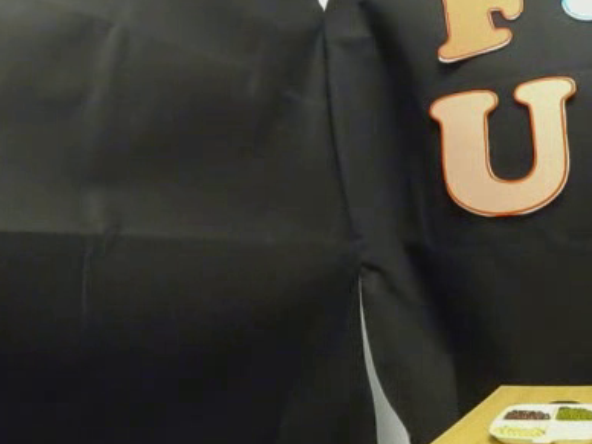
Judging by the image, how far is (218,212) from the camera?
854 millimetres

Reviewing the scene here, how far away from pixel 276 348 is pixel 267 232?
24.2cm

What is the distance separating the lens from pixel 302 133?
108.7cm

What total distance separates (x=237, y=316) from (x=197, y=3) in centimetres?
68.4

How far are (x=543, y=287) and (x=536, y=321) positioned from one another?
0.270 ft

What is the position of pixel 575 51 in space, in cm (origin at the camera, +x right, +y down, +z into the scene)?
(54.0, -42.0, 83.0)

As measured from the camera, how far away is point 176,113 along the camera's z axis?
826 mm

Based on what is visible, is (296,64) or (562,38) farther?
(296,64)

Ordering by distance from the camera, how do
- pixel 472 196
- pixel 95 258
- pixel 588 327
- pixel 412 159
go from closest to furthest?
1. pixel 95 258
2. pixel 588 327
3. pixel 472 196
4. pixel 412 159

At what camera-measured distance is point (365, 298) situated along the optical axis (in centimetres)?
109.7

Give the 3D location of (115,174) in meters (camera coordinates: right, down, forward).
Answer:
(-0.285, -0.081, 0.715)

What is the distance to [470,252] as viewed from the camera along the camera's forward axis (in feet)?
3.124

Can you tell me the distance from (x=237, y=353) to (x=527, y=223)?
61.2 cm

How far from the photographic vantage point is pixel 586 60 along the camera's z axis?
2.666ft

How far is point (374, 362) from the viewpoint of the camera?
107.6cm

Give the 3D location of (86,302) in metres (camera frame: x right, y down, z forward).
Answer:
(-0.303, 0.114, 0.632)

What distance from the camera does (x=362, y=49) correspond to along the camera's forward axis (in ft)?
3.872

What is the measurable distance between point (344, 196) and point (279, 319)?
0.394 meters

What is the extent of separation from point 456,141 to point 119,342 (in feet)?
2.544

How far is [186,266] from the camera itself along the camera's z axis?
2.546 feet

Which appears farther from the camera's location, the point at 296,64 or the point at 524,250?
the point at 296,64

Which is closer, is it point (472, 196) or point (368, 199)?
point (472, 196)

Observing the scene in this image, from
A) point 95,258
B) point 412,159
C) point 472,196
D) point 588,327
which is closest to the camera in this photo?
point 95,258
